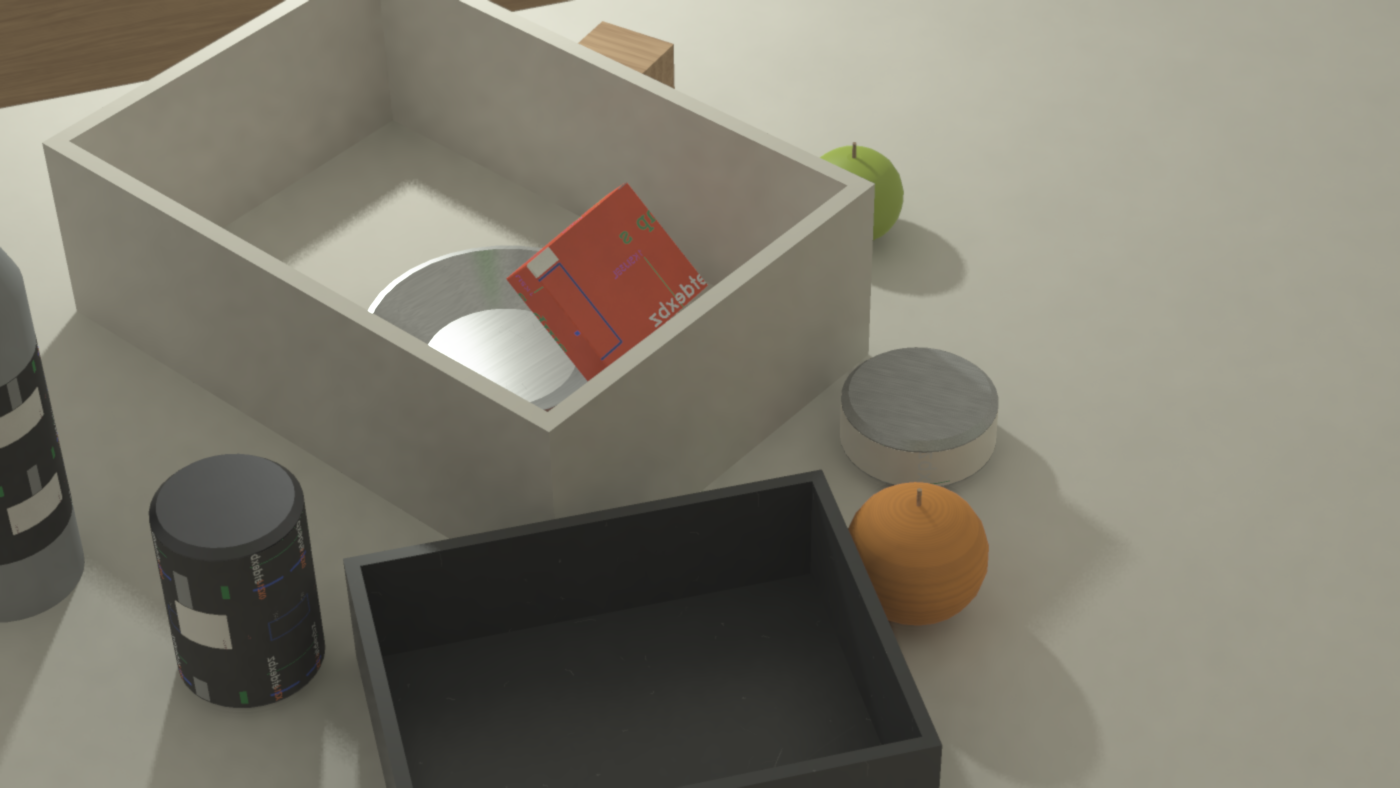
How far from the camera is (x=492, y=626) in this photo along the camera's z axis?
1395 mm

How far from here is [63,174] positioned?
152.9cm

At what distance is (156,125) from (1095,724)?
2.085ft

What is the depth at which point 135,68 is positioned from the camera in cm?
309.4

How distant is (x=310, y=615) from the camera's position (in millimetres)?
1355

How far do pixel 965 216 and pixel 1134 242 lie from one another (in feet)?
0.34

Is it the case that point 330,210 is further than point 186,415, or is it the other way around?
point 330,210

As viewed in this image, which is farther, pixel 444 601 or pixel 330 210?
pixel 330 210

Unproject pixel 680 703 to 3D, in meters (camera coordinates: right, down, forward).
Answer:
(-0.010, 0.153, 1.362)

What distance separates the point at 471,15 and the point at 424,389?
12.72 inches

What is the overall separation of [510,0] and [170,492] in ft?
6.34

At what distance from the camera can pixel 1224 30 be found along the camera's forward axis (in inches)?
71.32

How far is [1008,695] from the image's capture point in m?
1.37

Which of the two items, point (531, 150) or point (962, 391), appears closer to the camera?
point (962, 391)

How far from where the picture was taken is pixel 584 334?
1.49m

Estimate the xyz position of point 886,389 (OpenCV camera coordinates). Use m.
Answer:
(0.101, -0.002, 1.490)

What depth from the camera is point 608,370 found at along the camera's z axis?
1373 mm
